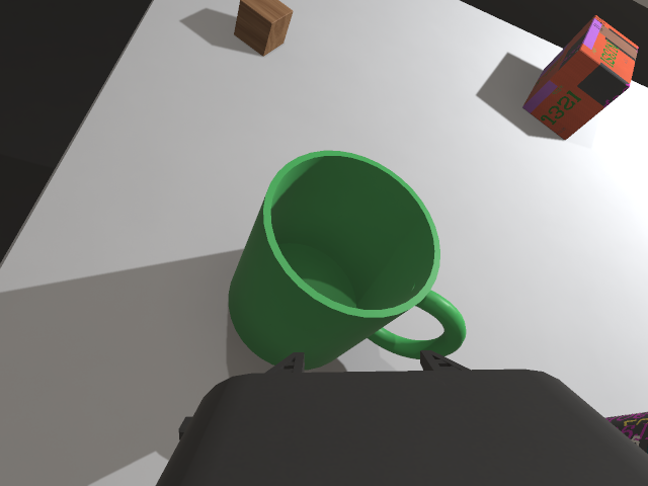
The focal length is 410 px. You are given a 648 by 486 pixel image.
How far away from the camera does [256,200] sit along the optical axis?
269 mm

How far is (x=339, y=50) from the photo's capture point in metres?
0.38

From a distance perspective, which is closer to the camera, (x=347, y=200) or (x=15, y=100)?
(x=347, y=200)

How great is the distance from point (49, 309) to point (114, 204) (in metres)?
0.07

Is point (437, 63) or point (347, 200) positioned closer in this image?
point (347, 200)

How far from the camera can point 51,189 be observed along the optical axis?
226 millimetres

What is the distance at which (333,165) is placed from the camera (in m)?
0.19

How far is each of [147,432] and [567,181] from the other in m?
0.42

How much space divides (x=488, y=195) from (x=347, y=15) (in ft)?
0.76

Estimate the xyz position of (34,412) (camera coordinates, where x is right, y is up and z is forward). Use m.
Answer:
(-0.124, -0.073, 0.177)

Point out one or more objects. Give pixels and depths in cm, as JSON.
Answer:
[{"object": "mug", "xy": [342, 257], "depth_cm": 25.5}, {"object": "box", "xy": [582, 78], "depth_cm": 40.1}, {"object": "cube", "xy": [262, 24], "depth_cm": 32.0}]

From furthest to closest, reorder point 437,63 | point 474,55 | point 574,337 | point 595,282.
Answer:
point 474,55
point 437,63
point 595,282
point 574,337

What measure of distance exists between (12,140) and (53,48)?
428mm

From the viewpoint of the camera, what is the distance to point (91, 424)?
18.2cm

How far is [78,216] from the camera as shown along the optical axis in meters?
0.22

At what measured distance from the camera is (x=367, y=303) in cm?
23.8

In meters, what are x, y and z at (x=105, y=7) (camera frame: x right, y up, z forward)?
(-0.854, 0.921, 1.609)

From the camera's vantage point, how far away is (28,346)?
0.615 feet
